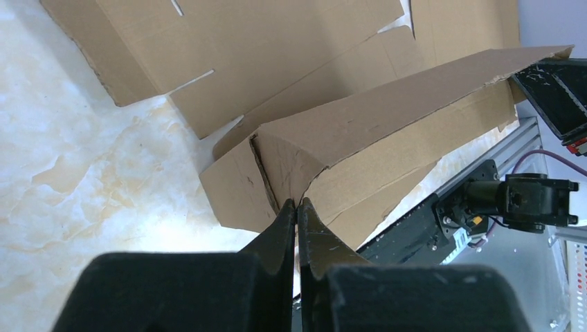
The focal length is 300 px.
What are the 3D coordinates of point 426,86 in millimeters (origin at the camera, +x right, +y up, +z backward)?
(83, 52, -193)

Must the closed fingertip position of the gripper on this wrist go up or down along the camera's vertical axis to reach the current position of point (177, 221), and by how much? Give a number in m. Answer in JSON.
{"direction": "down", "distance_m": 0.039}

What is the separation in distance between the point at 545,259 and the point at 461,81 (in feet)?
2.50

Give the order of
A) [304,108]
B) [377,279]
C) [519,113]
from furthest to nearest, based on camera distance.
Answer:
[519,113], [304,108], [377,279]

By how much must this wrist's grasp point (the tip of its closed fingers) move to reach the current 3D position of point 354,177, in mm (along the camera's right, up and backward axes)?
(38, 12, -54)

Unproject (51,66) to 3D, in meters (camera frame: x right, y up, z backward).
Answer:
(-0.217, 0.088, -0.260)

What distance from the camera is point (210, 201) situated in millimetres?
323

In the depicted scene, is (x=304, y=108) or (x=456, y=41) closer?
(x=304, y=108)

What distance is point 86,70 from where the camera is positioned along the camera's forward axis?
0.27 m

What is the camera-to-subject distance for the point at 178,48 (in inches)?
12.21

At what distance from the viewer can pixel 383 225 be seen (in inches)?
18.06

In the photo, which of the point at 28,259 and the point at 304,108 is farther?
the point at 304,108

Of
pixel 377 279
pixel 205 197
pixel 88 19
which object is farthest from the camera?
pixel 205 197

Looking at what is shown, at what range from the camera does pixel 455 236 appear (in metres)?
0.54

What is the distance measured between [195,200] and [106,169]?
89mm

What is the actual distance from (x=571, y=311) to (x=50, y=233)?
3.620 ft

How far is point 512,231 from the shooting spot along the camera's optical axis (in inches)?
25.00

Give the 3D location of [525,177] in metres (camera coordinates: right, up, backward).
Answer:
(0.344, -0.017, -0.449)

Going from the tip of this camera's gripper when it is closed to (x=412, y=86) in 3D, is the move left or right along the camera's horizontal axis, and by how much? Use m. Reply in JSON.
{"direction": "right", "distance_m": 0.075}

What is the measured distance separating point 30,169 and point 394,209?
0.44 metres

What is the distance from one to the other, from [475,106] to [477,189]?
323 millimetres

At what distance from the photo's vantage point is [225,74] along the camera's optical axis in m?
0.34

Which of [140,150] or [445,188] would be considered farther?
[445,188]

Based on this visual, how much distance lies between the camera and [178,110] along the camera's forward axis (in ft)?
1.02

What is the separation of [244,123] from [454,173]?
1.331 feet

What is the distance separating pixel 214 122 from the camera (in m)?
0.33

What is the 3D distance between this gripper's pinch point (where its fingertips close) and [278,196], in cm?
2.0
